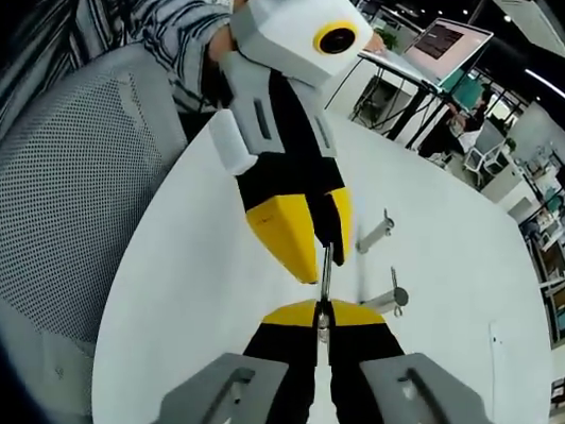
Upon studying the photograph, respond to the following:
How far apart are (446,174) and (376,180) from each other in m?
0.33

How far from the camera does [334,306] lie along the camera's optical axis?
10.6 cm

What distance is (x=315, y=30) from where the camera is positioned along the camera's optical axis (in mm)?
89

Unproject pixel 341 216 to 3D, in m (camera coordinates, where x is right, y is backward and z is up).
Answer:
(0.035, -0.132, -0.003)

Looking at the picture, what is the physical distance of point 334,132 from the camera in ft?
1.37

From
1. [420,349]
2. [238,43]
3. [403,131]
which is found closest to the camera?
[238,43]

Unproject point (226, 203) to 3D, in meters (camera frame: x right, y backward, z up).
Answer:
(-0.065, -0.256, 0.009)

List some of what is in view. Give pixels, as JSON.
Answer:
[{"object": "cotter pin", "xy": [326, 274]}]

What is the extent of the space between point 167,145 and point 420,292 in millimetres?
399

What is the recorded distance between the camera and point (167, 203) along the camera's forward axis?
0.758ft

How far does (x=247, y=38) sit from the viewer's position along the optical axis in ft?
0.30

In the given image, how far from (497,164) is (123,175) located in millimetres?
3796

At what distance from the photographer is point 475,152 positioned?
5.407 ft

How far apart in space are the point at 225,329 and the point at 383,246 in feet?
0.75

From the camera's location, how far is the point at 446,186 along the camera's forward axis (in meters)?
0.46

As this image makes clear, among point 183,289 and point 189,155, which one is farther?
point 189,155

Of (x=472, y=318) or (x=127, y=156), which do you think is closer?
(x=127, y=156)

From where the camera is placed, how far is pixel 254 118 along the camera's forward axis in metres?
0.10
